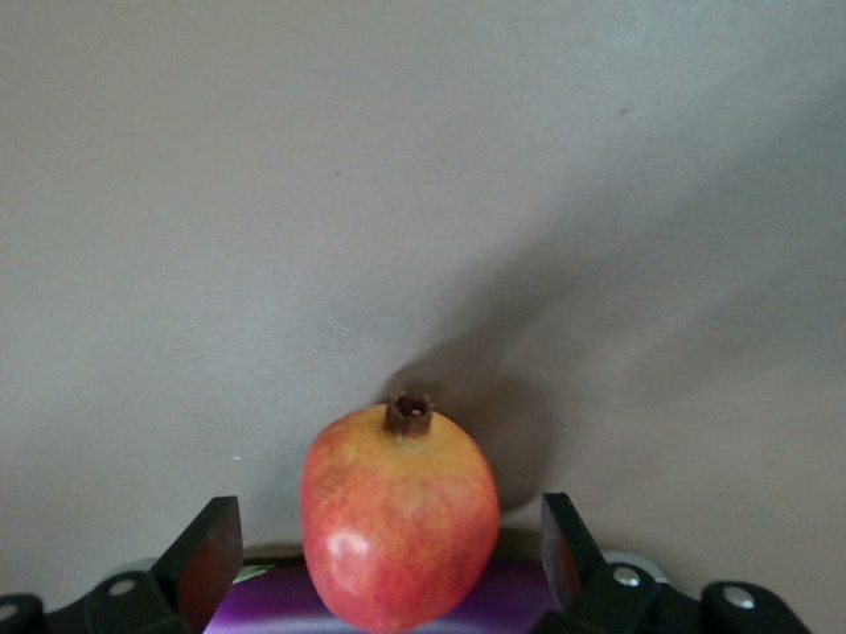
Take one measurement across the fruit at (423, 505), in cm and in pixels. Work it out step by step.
Physical size ~ 7.1 cm
Edges: (304, 548), (494, 481)
Size in pixels = sqrt((494 - 304)**2 + (548 - 481)**2) = 201 px
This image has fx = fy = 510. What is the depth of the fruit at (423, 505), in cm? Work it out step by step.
Depth = focal length * physical size / size in pixels = 510 * 7.1 / 201 = 18.0 cm
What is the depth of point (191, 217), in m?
0.23
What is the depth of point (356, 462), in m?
0.17
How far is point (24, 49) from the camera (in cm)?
22.6
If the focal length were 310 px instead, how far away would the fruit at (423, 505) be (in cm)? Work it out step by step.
Depth = focal length * physical size / size in pixels = 310 * 7.1 / 201 = 11.0 cm
